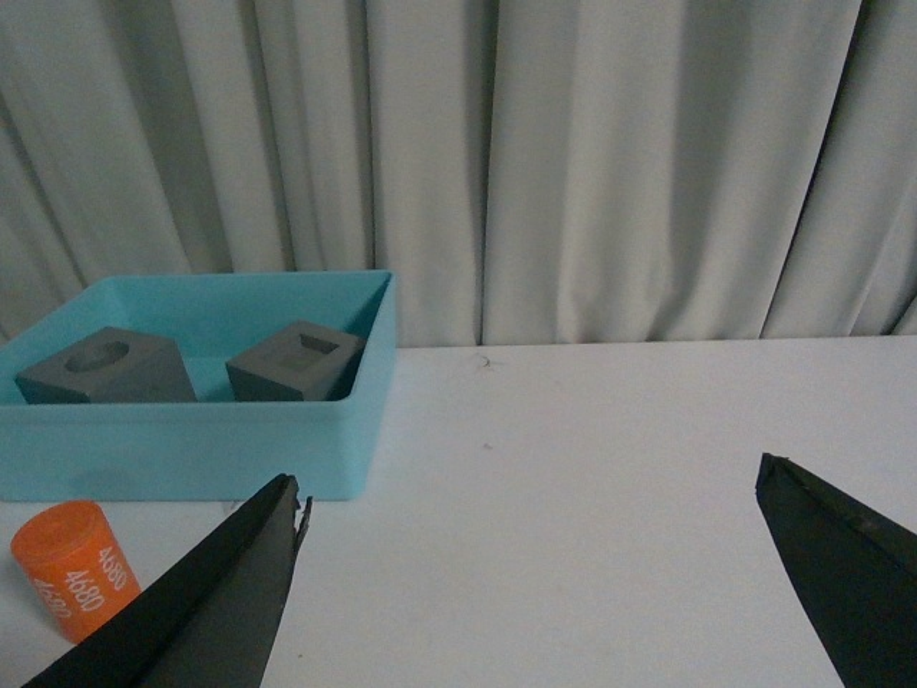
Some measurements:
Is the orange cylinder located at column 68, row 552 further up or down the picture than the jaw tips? The orange cylinder located at column 68, row 552 is further down in the picture.
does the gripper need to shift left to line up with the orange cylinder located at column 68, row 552 yep
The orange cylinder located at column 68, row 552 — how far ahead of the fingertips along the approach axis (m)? Around 0.140 meters forward.
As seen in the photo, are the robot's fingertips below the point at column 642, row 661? Nope.
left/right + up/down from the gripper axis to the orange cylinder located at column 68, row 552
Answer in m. Go 0.227 meters left and 0.186 meters down.
